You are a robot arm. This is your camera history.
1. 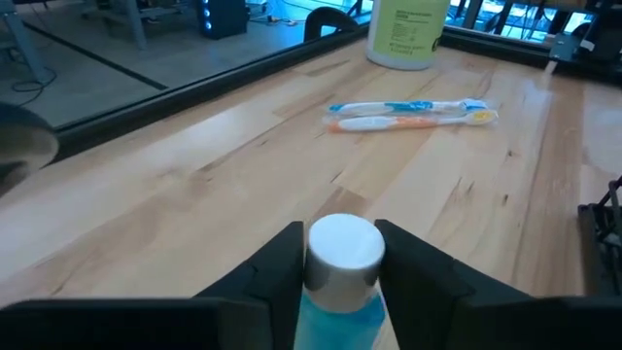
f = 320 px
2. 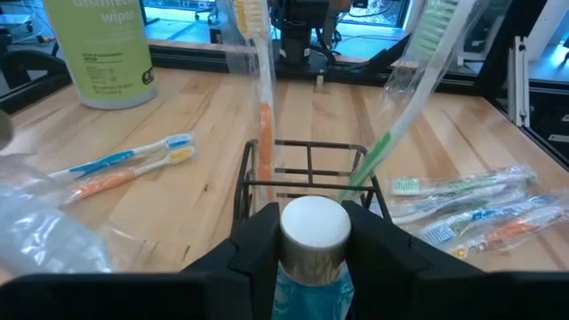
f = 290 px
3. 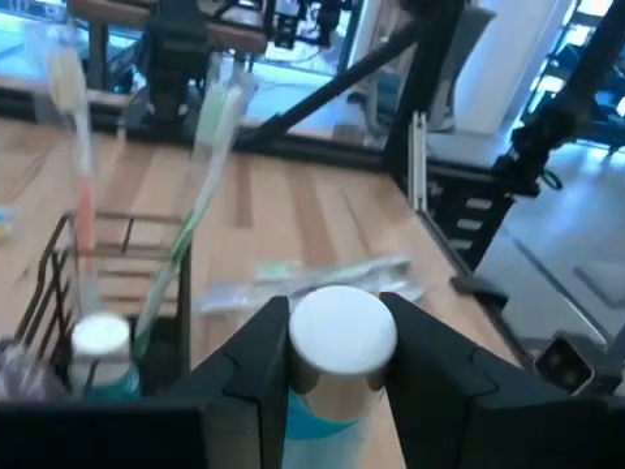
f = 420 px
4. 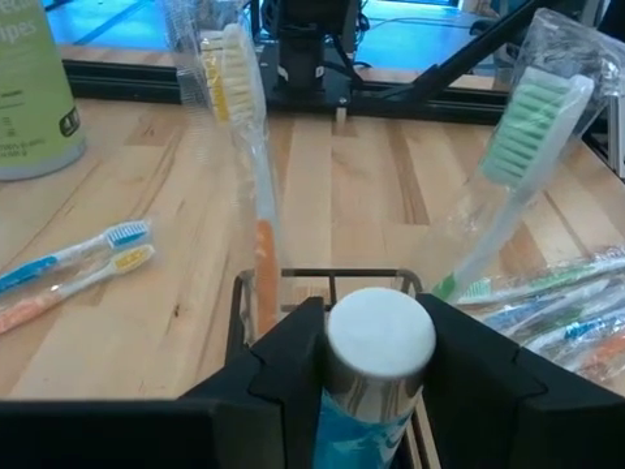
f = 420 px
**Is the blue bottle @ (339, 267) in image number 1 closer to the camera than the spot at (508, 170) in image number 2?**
Yes

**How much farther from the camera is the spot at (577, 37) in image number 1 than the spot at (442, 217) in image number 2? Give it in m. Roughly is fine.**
0.3 metres

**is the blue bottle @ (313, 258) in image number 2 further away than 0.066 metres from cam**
Yes

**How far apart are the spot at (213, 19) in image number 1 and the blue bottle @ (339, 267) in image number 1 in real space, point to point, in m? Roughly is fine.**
3.9 metres

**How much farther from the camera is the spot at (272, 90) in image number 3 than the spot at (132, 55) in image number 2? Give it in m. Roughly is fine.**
3.2 metres

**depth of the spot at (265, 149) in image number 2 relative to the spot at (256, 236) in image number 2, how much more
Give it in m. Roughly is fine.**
0.1 metres

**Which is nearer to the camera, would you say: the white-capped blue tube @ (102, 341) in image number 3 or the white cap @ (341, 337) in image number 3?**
The white cap

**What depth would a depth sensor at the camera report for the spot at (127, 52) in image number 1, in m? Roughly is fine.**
2.9 metres

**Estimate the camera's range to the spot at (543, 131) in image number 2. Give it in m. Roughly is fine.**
0.5 metres

